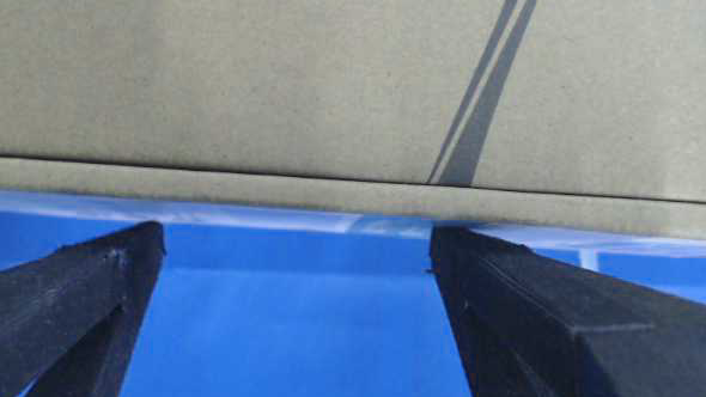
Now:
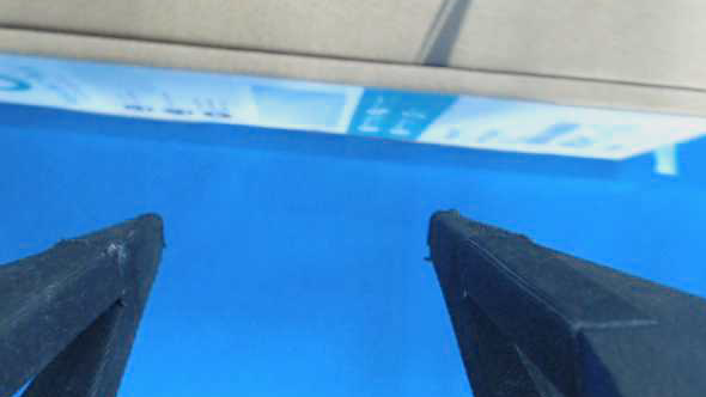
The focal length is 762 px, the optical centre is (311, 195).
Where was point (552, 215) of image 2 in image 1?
hidden
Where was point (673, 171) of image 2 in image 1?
hidden
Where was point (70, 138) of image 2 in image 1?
hidden
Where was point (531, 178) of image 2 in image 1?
hidden
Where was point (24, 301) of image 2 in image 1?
on the gripper
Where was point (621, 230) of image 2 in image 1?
hidden
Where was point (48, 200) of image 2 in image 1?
hidden
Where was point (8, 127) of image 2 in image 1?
hidden
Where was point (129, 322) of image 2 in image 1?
on the gripper
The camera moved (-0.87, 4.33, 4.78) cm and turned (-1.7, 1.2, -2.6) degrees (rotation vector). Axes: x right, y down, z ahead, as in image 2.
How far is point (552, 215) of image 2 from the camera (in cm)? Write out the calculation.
Match in image 1: hidden, so can't triangulate
Depth by eye ≈ 24.5 cm
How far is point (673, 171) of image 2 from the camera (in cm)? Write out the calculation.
Match in image 1: hidden, so can't triangulate
Depth by eye ≈ 24.9 cm
